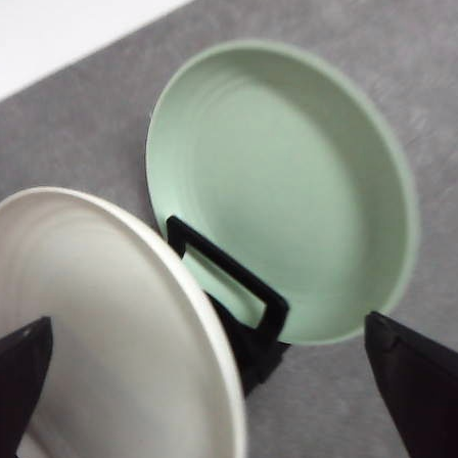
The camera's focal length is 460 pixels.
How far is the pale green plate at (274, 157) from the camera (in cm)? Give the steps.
Physical size ≈ 20.3 cm
Edges: (172, 79), (403, 290)
Size in the image = √((403 − 172)² + (290 − 79)²) = 313 px
Depth = focal length × physical size ÷ size in the image = 460 × 20.3 ÷ 313 = 29.8 cm
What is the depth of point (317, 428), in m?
0.322
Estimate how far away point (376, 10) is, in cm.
62.8
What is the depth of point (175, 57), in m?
0.576
